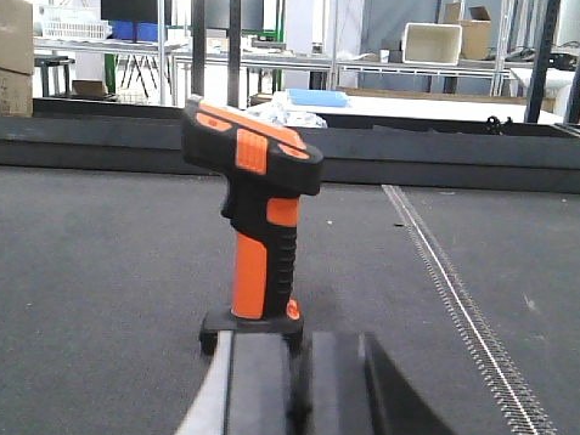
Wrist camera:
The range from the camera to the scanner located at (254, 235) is 441 millimeters.
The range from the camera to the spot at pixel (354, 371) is 101 millimeters.
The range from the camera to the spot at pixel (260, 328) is 454 millimeters.
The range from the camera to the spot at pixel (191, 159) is 406 millimeters.
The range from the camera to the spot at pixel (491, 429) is 390 millimeters.
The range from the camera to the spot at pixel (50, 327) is 481 millimeters.
